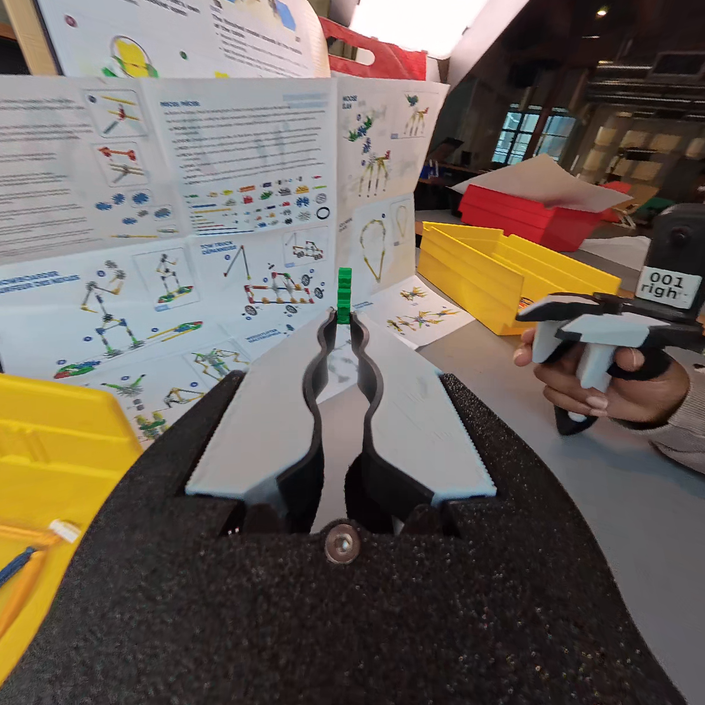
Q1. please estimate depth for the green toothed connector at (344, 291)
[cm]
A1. It's about 14.5 cm away.

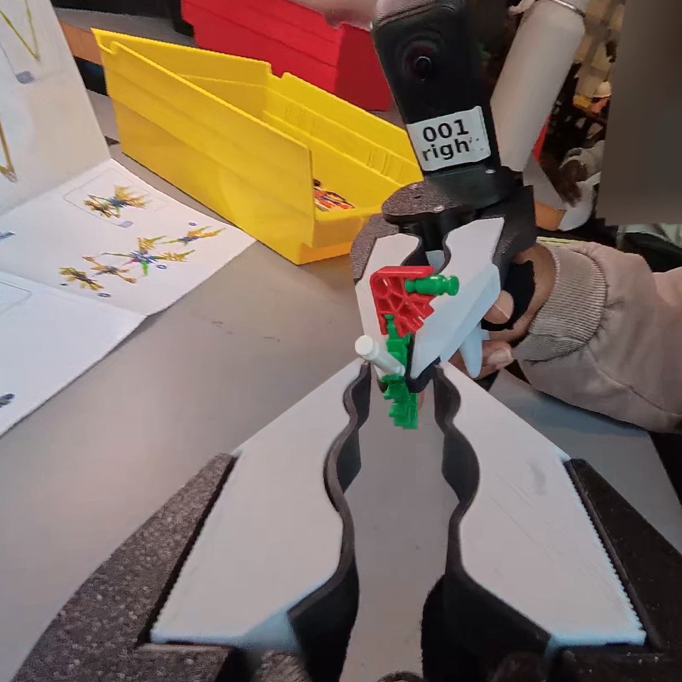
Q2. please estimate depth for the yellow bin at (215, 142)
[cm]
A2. It's about 46.6 cm away.

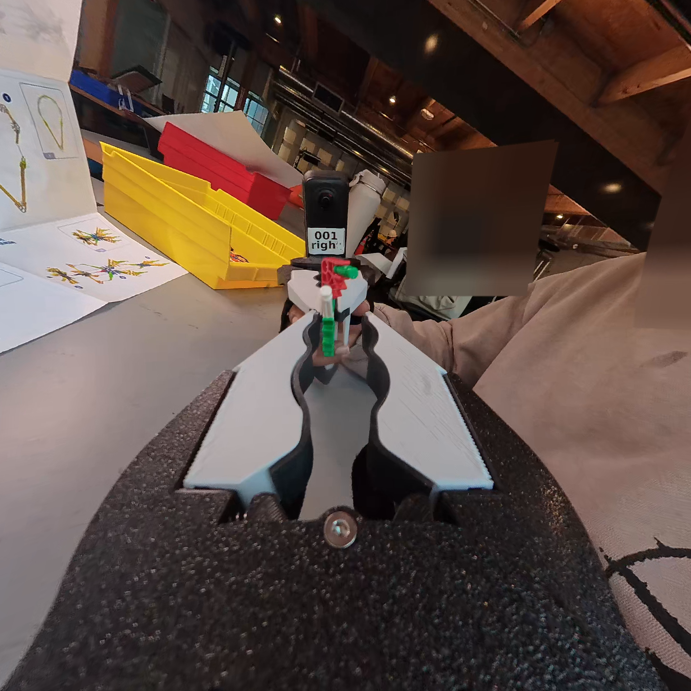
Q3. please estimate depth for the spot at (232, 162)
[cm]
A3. It's about 72.1 cm away.

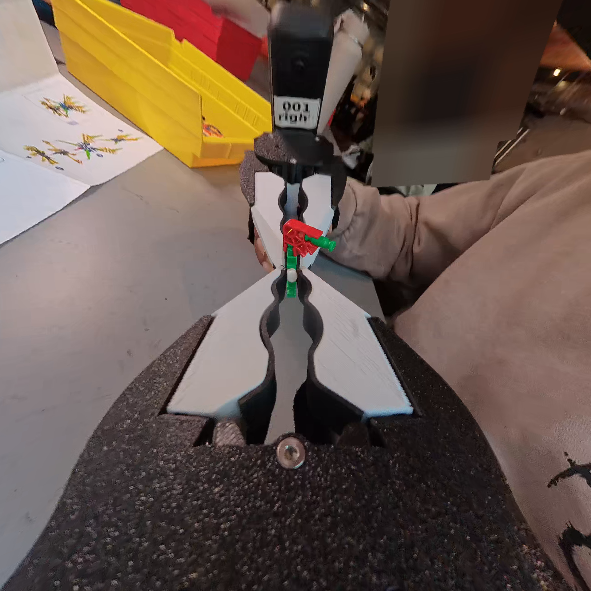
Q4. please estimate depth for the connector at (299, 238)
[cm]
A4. It's about 14.9 cm away.

